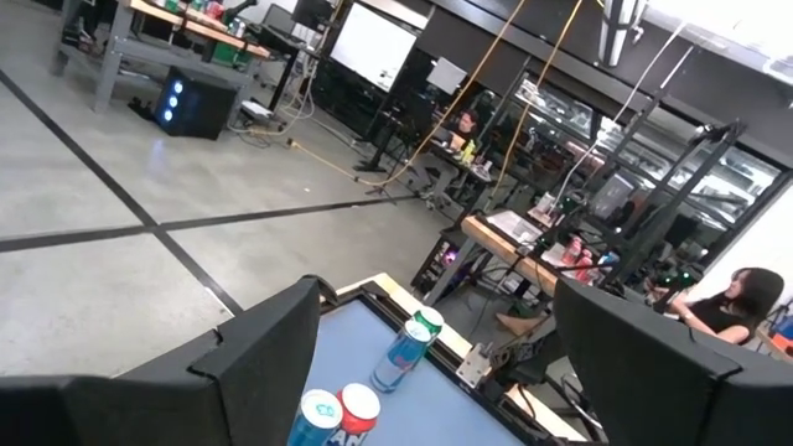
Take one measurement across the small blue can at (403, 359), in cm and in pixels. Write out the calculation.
Physical span ≈ 5.6 cm
Edges: (389, 349), (414, 367)
Apparent span = √((414 − 389)² + (367 − 349)²) = 31 px
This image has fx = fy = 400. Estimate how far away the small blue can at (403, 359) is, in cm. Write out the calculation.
Distance from the camera = focal length × physical span ÷ apparent span = 400 × 5.6 ÷ 31 = 72.3 cm
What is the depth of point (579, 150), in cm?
400.9
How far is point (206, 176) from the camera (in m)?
2.807
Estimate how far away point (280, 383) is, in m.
0.081
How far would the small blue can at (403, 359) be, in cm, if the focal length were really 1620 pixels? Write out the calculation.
Distance from the camera = focal length × physical span ÷ apparent span = 1620 × 5.6 ÷ 31 = 292.6 cm
